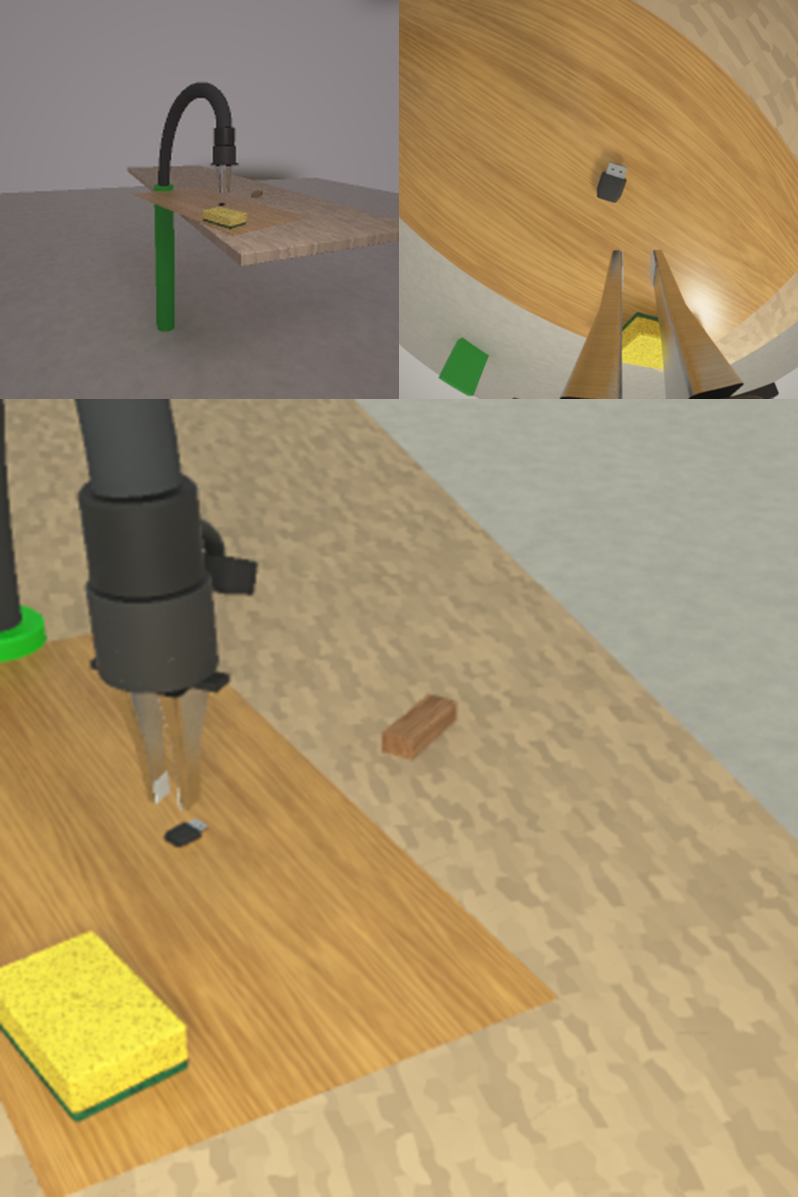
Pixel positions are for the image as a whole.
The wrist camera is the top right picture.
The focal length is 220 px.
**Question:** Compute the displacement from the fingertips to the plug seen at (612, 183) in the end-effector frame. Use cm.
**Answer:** Left 2 cm / up 3 cm / forward 5 cm.

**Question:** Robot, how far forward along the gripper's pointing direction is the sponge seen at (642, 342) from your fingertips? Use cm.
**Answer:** 2 cm.

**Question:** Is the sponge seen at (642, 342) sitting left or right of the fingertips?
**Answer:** Right.

